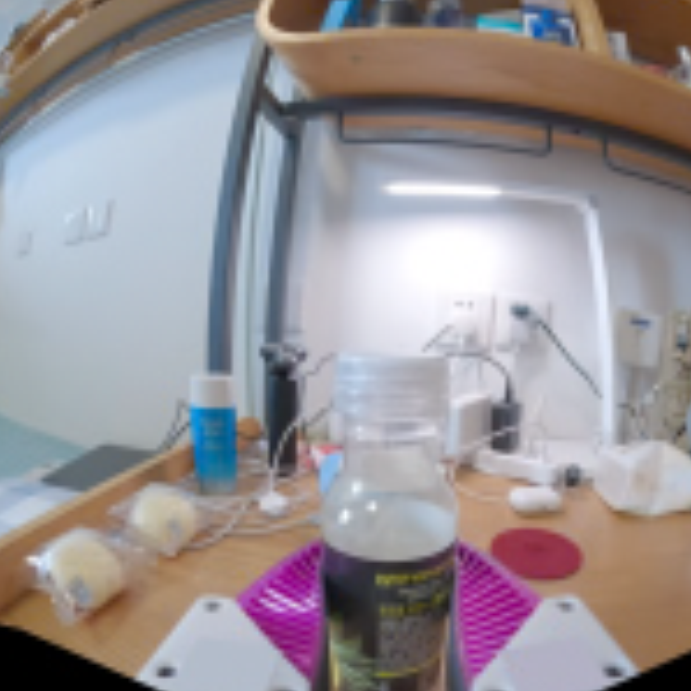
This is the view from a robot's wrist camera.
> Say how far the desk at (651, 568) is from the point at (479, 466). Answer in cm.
Roughly 28.6 cm in a straight line.
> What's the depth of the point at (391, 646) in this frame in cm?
Estimated at 9.8 cm.
